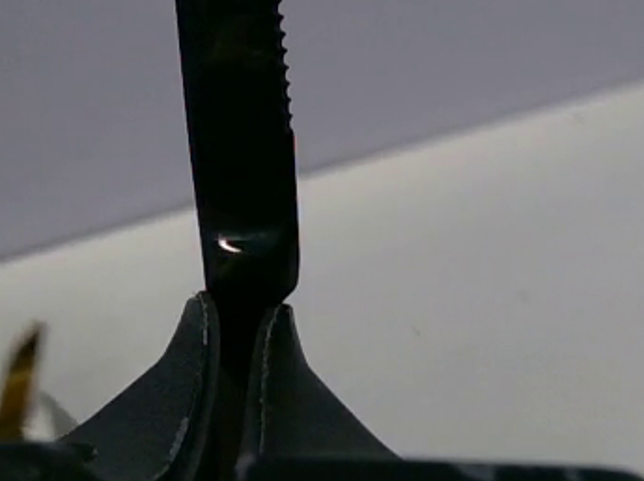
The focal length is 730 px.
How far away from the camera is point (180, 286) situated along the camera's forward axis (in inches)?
20.11

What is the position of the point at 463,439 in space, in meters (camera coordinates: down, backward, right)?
(0.125, -0.467, 0.089)

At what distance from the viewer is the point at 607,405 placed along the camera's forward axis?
481 millimetres

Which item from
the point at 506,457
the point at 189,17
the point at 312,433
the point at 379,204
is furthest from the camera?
the point at 379,204

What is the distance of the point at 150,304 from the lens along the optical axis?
0.503 m

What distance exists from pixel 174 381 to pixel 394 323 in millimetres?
412

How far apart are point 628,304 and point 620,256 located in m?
0.037

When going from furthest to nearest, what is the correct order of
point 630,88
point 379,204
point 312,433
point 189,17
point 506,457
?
1. point 630,88
2. point 379,204
3. point 506,457
4. point 189,17
5. point 312,433

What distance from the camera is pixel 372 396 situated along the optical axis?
0.478 m

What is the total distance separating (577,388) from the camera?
485 mm

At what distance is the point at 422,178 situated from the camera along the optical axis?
1.834ft

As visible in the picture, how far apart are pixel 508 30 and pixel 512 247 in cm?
15.4

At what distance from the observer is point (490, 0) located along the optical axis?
1.613ft

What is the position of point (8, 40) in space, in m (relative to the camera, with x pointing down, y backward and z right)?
(-0.107, -0.378, -0.168)

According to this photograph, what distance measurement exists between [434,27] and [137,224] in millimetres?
252

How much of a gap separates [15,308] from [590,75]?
482 mm

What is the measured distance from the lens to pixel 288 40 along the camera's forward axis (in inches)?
17.95

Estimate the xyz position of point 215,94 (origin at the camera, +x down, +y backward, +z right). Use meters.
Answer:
(-0.025, -0.123, -0.018)

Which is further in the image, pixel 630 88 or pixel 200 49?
pixel 630 88

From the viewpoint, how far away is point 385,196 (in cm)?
55.0

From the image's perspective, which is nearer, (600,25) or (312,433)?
(312,433)

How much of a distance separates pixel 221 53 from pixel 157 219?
16.87 inches

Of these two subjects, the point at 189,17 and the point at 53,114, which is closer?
the point at 189,17
